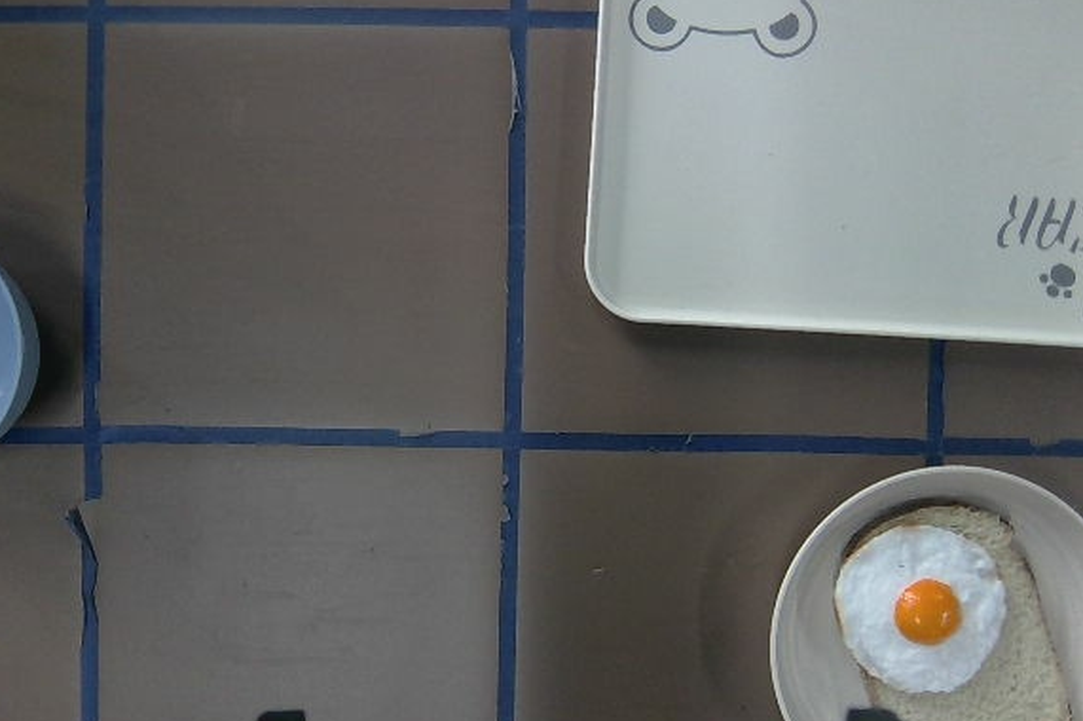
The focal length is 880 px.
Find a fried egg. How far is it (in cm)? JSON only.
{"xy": [918, 589], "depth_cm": 47.3}
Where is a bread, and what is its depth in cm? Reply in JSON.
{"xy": [1015, 697], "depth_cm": 48.3}
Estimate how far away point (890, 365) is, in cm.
50.1
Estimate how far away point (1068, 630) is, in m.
0.49
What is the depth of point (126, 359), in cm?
50.5
